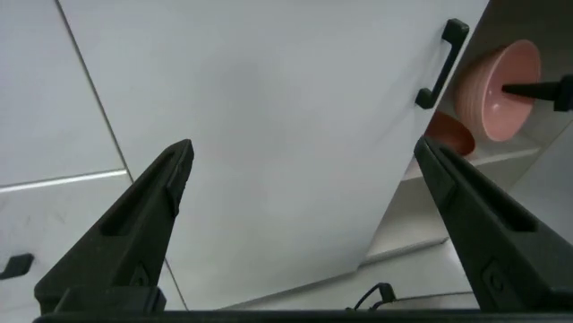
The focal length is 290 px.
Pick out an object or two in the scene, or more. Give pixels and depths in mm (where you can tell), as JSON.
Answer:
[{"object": "darker red bowl", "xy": [448, 135], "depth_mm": 583}, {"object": "black handle", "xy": [448, 66], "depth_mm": 320}, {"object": "pale pink bowl", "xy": [497, 90]}]

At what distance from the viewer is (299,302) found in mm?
722

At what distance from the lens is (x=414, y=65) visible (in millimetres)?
318

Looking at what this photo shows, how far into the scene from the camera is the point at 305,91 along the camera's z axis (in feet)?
0.982

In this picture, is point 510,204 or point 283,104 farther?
point 283,104

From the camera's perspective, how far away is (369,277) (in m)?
0.782

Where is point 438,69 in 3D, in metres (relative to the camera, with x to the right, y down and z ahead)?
(0.172, -0.110, 0.335)

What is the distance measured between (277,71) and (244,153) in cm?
10.1

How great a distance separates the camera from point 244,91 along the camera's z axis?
0.280 m

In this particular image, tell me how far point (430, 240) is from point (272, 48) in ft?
2.242

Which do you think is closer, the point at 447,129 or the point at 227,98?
the point at 227,98

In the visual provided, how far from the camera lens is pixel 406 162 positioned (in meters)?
0.442

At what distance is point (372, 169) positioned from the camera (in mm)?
425

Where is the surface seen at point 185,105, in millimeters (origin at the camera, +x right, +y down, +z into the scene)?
(-93, -56, 271)

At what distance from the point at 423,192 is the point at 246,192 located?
0.641 meters

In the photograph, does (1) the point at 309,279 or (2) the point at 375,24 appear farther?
(1) the point at 309,279

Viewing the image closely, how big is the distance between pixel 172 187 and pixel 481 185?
0.343 feet

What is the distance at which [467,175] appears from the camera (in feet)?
0.342
